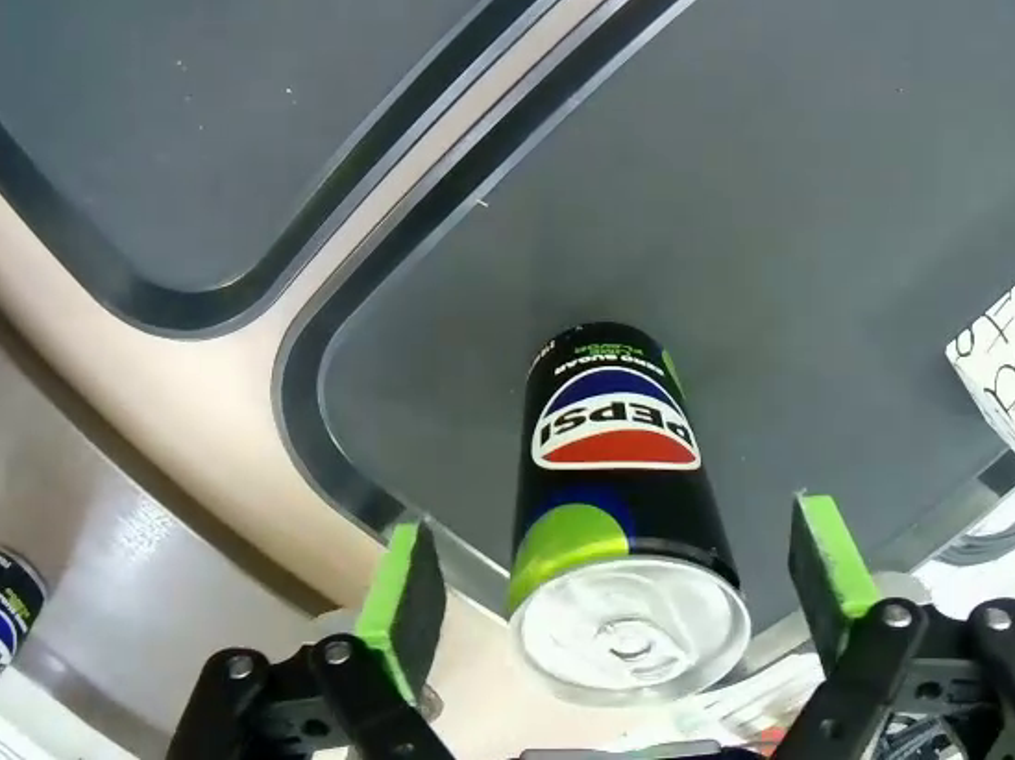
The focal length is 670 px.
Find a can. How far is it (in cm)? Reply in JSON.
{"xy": [627, 607], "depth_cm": 13.0}
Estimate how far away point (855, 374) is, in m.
0.243
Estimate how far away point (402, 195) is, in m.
0.202
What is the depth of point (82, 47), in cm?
16.5
